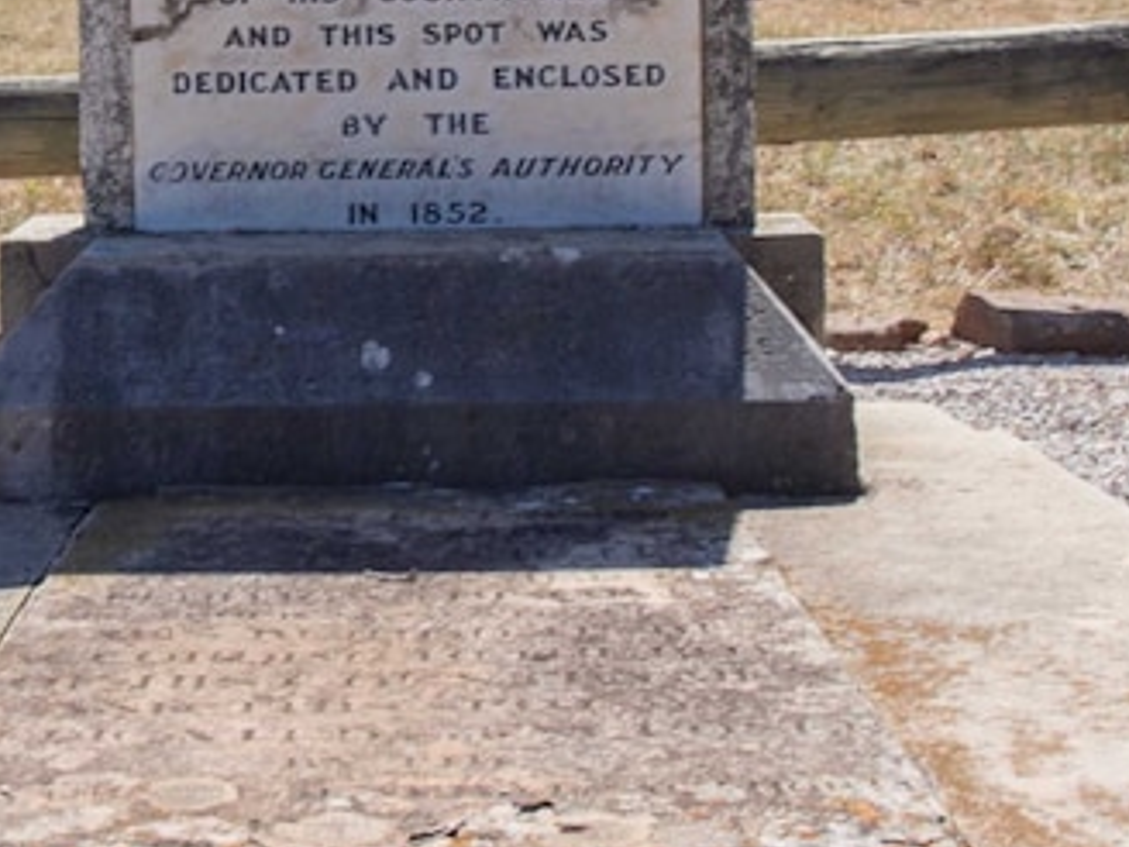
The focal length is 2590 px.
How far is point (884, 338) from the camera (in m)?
6.656
